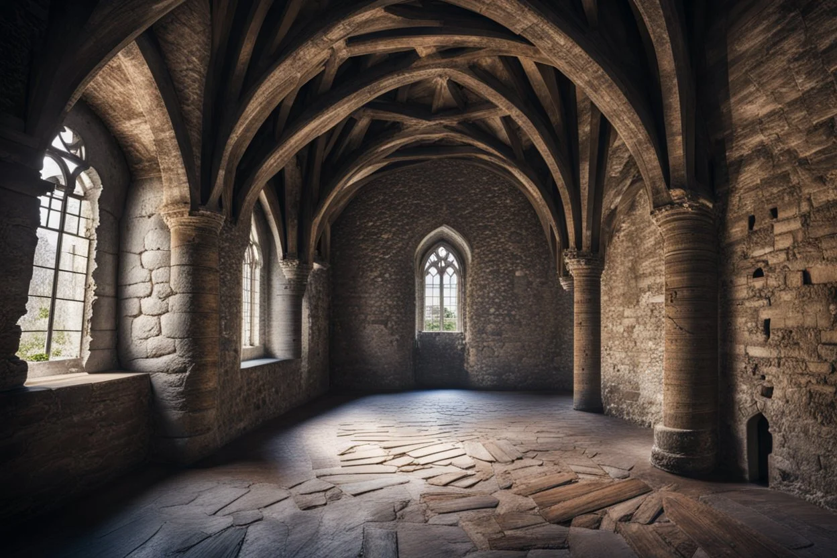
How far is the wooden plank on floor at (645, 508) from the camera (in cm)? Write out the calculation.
Edge pixels: (658, 492), (635, 522)
Real size ~ 35.3 cm
Size in the image = sqrt((658 - 635)**2 + (522 - 492)**2) = 38 px
Focal length ~ 460 px
Depth = focal length * real size / size in the image = 460 * 35.3 / 38 = 427.3 cm
